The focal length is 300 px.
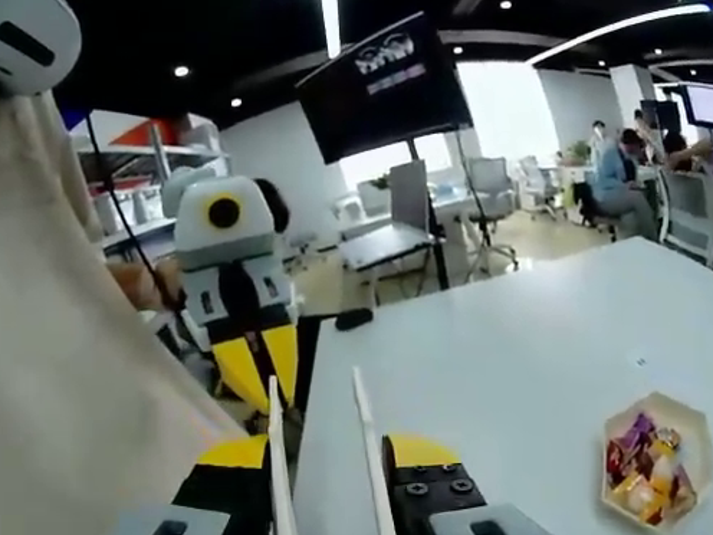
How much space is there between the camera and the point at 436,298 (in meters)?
0.782

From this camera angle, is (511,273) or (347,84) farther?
(347,84)

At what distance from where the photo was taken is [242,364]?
15.1 centimetres

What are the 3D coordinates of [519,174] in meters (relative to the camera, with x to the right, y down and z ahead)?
(2.589, -1.500, 4.171)

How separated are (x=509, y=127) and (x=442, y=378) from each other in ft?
16.817

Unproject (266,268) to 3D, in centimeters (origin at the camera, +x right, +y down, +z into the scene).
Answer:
(-6.6, 0.0, 21.8)

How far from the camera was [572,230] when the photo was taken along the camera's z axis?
3.055m

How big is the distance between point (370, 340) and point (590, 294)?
1.828 ft

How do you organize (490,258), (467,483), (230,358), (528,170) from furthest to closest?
1. (528,170)
2. (490,258)
3. (230,358)
4. (467,483)

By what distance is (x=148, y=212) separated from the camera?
61.19 inches

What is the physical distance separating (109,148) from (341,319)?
1780 millimetres

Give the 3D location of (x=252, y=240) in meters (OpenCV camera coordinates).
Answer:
(-0.076, -0.021, 0.215)

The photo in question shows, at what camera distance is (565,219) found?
3.514 meters

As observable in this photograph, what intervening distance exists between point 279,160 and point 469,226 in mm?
3085

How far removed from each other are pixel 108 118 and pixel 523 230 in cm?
486.4

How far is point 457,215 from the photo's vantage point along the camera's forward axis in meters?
2.606

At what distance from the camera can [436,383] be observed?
480mm

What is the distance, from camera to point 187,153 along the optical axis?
86.46 inches

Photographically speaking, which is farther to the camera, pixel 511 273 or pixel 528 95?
pixel 528 95

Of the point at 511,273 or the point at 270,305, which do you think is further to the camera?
the point at 511,273

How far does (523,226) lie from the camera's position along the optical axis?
3652 mm

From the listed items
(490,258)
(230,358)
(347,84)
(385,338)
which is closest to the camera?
(230,358)
